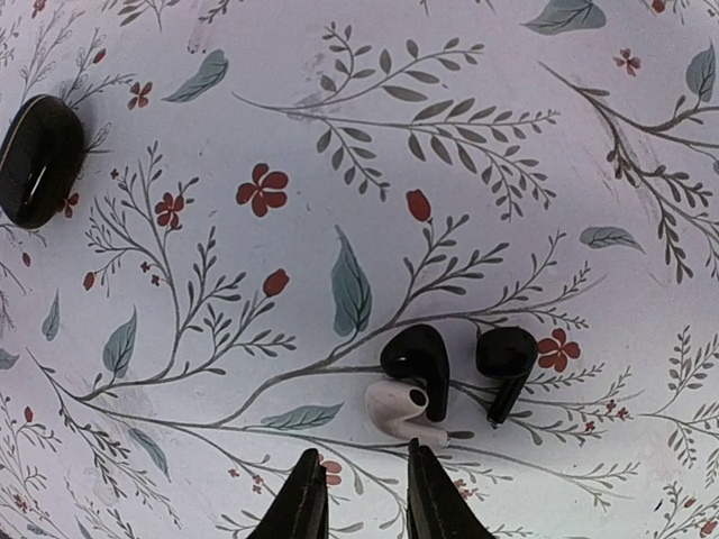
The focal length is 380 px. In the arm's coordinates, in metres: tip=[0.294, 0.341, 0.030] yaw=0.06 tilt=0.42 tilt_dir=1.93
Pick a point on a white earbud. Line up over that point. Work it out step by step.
White earbud: pixel (393, 403)
Where the gripper would land: (374, 430)
Offset right in the image ≈ 0.007 m
Offset up in the image ≈ 0.012 m
Image right, in the arm's axes = (cos(yaw), sin(yaw)) = (cos(0.06), sin(0.06)) = (0.998, 0.060)
Image up, in the arm's axes = (-sin(yaw), cos(yaw)) = (-0.060, 0.998)
Move = offset right · image right + offset up · image up = 0.007 · (0.998, 0.060) + 0.012 · (-0.060, 0.998) = (0.006, 0.012) m
New position = tip + move = (0.294, 0.341) + (0.006, 0.012) = (0.300, 0.353) m
Length of the move = √(0.006² + 0.012²) = 0.013 m
Already lined up (within 0.02 m)? 0.013 < 0.02, so yes
